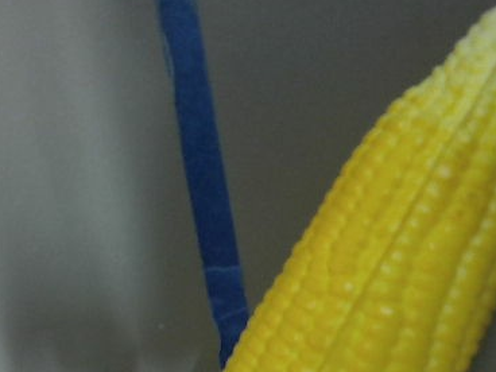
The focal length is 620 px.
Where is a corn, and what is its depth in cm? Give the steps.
Location: (411, 291)
Endpoints: (285, 264), (470, 361)
Span in the image = √((470 - 285)² + (361 - 264)²) = 209 px
True span ≈ 4.6 cm
Depth = focal length × true span / span in the image = 620 × 4.6 / 209 = 13.6 cm
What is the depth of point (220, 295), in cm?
17.1
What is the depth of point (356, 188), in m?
0.136
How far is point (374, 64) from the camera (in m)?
0.159
